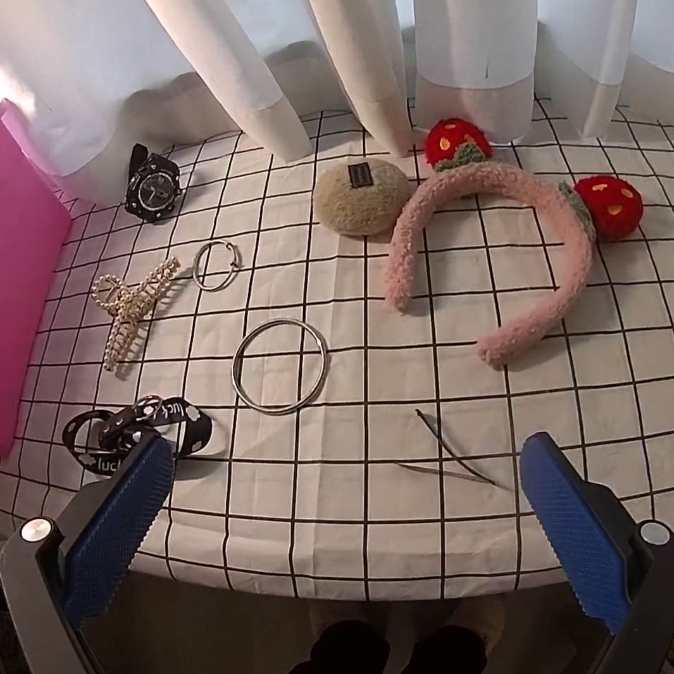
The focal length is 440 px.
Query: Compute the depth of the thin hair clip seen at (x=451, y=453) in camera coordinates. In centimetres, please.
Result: Estimated at 25.4 centimetres.
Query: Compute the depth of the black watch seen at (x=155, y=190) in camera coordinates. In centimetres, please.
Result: Estimated at 38.5 centimetres.
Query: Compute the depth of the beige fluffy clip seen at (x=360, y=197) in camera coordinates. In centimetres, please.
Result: Estimated at 31.3 centimetres.
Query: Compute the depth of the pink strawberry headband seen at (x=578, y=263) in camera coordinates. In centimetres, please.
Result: Estimated at 26.6 centimetres.
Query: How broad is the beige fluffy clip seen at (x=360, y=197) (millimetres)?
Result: 73 millimetres
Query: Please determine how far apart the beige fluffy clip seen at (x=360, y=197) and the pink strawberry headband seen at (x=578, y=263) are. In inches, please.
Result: Around 6.5 inches.
